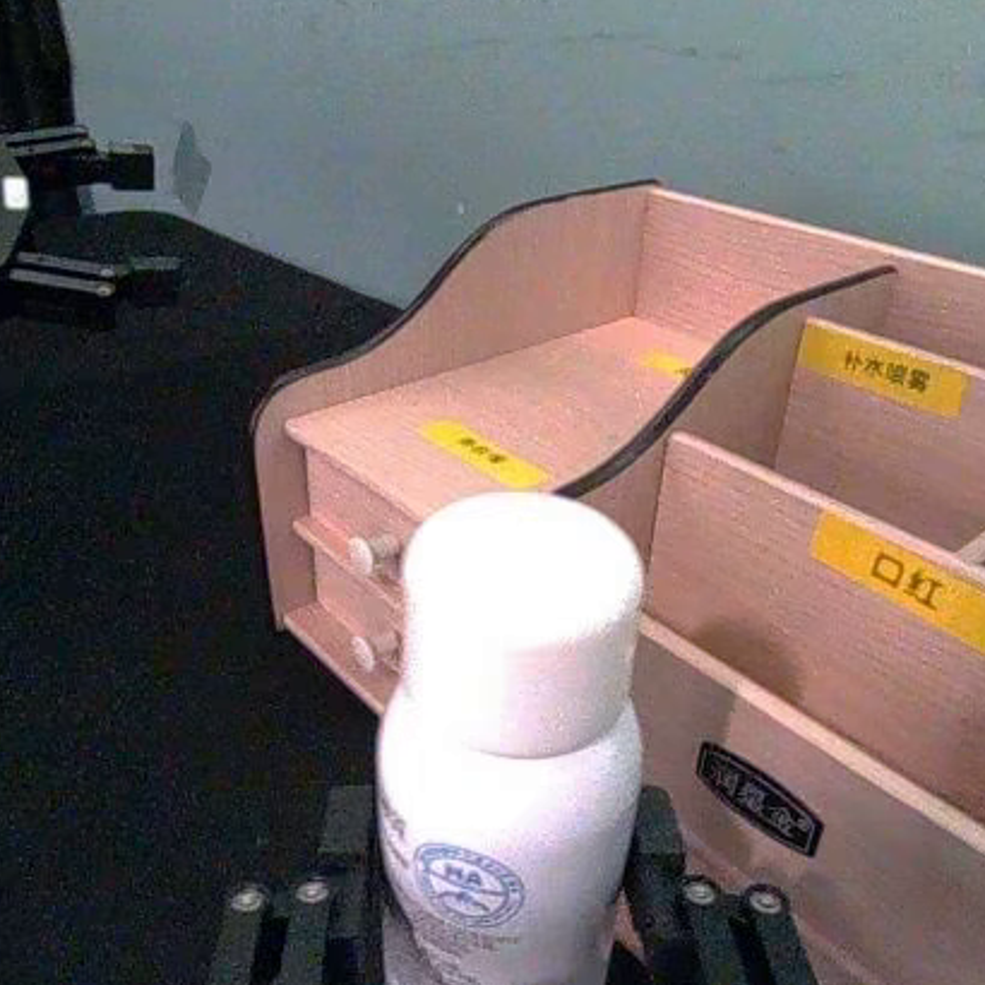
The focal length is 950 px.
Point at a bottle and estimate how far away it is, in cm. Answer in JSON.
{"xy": [512, 743], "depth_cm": 12.3}
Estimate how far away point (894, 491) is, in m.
0.278
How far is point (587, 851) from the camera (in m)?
0.132
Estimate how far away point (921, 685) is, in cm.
22.4
